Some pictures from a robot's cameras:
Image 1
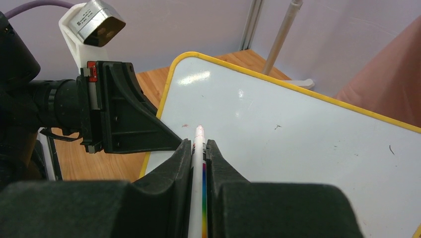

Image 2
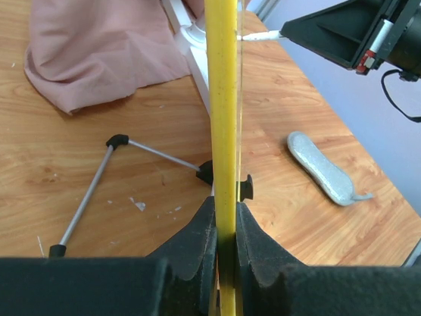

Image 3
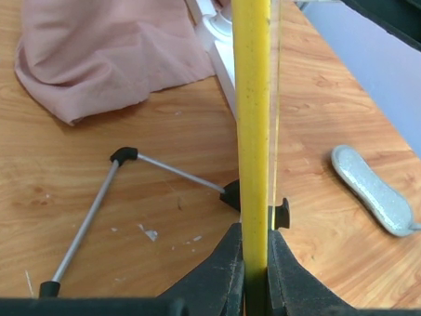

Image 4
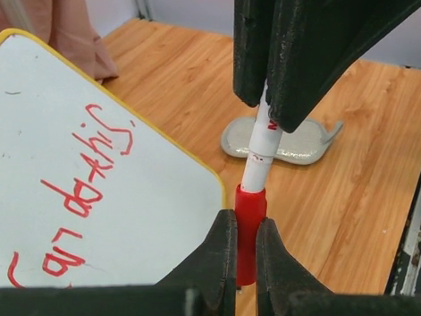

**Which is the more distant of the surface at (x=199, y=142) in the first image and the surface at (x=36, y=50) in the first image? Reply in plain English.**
The more distant is the surface at (x=36, y=50) in the first image.

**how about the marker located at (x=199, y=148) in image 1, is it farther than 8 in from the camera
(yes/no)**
no

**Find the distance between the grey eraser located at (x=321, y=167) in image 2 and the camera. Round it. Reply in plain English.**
Close to 21 in.

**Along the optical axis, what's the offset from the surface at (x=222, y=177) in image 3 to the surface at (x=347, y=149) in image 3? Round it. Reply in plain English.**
My estimate is 6 in.

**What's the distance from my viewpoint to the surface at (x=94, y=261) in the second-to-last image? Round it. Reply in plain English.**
Approximately 11 in.

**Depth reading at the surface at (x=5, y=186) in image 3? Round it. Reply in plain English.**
The depth is 11 in.

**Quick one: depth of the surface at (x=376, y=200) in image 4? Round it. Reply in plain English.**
Somewhere near 18 in.

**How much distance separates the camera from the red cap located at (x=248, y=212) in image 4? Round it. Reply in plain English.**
It's about 5 in away.

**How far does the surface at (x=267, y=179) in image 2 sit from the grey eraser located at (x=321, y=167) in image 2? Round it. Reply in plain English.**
About 5 in.

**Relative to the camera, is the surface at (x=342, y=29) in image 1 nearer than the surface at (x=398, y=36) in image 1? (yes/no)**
no

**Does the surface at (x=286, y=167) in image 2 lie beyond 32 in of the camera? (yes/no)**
no

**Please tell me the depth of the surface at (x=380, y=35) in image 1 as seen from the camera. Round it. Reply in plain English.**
Maybe 21 in.

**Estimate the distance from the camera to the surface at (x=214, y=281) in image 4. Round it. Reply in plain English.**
The camera is 3 in from the surface at (x=214, y=281) in image 4.

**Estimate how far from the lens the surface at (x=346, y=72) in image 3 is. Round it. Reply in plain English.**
32 in, roughly.

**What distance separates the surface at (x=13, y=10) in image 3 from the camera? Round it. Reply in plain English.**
Around 16 in.

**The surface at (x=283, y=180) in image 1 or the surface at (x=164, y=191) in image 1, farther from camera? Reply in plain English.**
That would be the surface at (x=283, y=180) in image 1.

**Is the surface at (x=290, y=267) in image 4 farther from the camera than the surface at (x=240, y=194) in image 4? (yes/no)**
no

